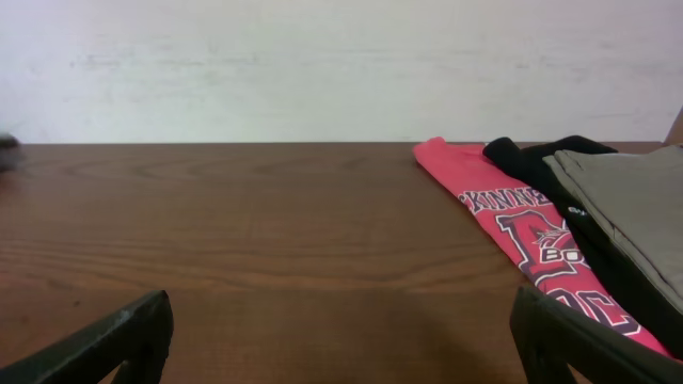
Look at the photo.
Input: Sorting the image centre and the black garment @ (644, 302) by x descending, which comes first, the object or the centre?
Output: The object.
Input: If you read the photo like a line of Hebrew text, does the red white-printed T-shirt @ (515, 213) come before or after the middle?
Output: Before.
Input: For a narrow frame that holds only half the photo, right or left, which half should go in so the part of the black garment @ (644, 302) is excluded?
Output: Left.
